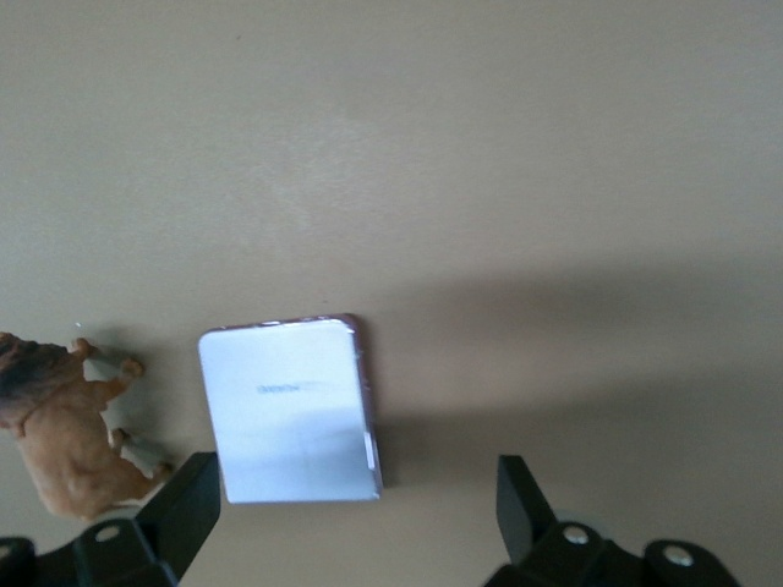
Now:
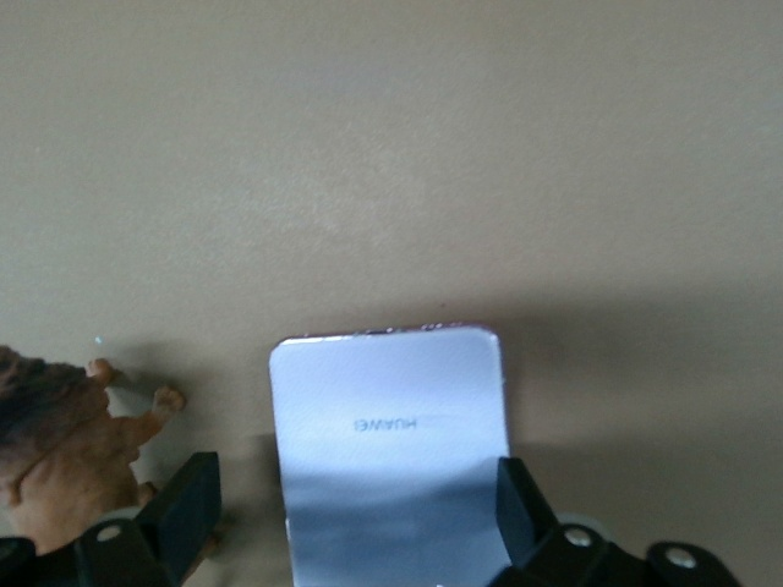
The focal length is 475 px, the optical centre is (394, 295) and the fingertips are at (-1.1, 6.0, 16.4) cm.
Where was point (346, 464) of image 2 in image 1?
[254, 415]
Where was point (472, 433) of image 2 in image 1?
[335, 393]
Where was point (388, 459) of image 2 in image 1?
[281, 412]
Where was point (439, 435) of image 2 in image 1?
[315, 396]
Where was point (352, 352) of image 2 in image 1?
[253, 339]
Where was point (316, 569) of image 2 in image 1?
[242, 489]
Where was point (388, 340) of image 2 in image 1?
[276, 330]
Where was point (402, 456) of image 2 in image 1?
[291, 410]
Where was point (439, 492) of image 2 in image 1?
[317, 434]
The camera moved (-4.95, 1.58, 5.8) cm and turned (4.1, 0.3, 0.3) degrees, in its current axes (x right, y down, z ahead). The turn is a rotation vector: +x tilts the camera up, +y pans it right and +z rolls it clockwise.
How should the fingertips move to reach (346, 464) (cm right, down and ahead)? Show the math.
In image 1: (254, 415)
Lens distortion: small
With the camera's turn undone = (254, 415) rotated by (-4.1, -0.3, -0.3) degrees = (249, 453)
Shift in x = 249 - 346 = -97 px
Pixels from centre = 249 - 394 = -145 px
Depth = (focal length * move right - pixels from centre * move ahead) / shift = (475 * (-4.95) - (-145) * 5.8) / (-97) = (-2351.25 - (-841)) / (-97) = -1510.25 / (-97) = 15.6 cm
Right of the camera = (x - centre x) * depth / focal length = (346 - 394) * 15.6 / 475 = -1.6 cm
Down from the camera = (y - centre y) * depth / focal length = (464 - 295) * 15.6 / 475 = 5.6 cm
From the fingertips = (right, down, depth) - fingertips = (-1.6, 5.6, 15.6) - (-1.1, 6.0, 16.4) = (-0.5, -0.4, -0.8) cm
Between the fingers? yes
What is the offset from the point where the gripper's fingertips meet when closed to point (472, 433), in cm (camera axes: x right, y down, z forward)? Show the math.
In image 1: (335, 393)
Lens distortion: small
With the camera's turn undone = (335, 393) rotated by (-4.1, -0.3, -0.3) degrees = (332, 429)
Shift in x = 332 - 472 = -140 px
Pixels from centre = 332 - 394 = -62 px
Depth = (focal length * move right - pixels from centre * move ahead) / shift = (475 * (-4.95) - (-62) * 5.8) / (-140) = (-2351.25 - (-359.6)) / (-140) = -1991.65 / (-140) = 14.2 cm
Right of the camera = (x - centre x) * depth / focal length = (472 - 394) * 14.2 / 475 = 2.3 cm
Down from the camera = (y - centre y) * depth / focal length = (433 - 295) * 14.2 / 475 = 4.1 cm
From the fingertips = (right, down, depth) - fingertips = (2.3, 4.1, 14.2) - (-1.1, 6.0, 16.4) = (3.4, -1.9, -2.2) cm
Between the fingers? no
